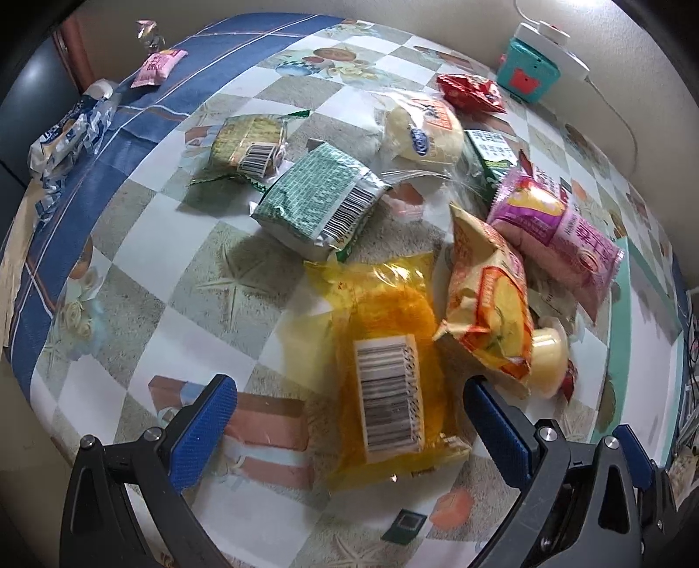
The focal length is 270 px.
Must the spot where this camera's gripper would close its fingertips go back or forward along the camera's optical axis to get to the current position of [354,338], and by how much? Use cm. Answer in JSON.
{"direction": "back", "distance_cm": 3.1}

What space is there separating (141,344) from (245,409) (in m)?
0.076

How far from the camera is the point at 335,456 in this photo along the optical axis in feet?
0.397

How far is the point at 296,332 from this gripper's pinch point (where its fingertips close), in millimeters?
33

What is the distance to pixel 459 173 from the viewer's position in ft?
0.569

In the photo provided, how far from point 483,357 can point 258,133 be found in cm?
18.1

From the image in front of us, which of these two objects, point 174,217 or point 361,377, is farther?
point 174,217

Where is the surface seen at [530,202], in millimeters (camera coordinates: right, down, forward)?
(111, -60, 128)

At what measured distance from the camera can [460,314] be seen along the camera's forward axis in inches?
3.99

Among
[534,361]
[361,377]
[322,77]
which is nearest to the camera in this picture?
[361,377]

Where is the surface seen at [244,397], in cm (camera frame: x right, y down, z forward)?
(-5.3, 5.0, 12.4)

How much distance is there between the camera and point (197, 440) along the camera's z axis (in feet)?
0.234

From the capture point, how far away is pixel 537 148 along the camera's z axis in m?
0.211

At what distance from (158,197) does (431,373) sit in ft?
0.670

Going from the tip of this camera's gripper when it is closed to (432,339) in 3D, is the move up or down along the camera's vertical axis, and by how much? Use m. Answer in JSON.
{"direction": "up", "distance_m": 0.020}

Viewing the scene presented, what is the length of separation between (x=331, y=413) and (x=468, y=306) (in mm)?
83

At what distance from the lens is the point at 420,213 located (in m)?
0.164

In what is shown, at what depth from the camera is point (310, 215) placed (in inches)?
5.03

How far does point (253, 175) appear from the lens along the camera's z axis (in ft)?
0.468

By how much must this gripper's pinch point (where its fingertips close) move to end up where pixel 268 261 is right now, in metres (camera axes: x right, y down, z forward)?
(-0.045, -0.056, 0.014)

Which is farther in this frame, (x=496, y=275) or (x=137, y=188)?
(x=137, y=188)

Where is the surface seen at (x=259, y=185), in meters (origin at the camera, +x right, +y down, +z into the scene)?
(-0.055, -0.071, 0.148)

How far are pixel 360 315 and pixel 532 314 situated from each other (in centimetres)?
12.2

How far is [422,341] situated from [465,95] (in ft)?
0.752

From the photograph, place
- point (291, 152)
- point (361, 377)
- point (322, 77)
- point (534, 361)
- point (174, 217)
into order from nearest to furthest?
point (361, 377) < point (534, 361) < point (174, 217) < point (291, 152) < point (322, 77)

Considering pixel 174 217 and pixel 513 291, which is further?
pixel 174 217

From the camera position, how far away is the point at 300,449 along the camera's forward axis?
120 millimetres
